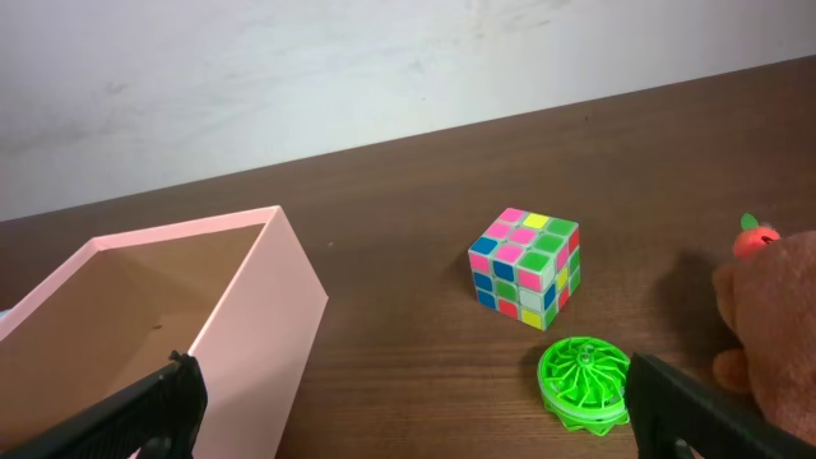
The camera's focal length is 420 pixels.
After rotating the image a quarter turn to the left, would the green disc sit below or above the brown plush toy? below
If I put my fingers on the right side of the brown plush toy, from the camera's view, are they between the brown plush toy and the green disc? no
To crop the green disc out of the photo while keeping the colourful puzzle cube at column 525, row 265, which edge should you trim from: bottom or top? bottom
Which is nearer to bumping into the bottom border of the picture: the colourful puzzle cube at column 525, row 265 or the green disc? the green disc
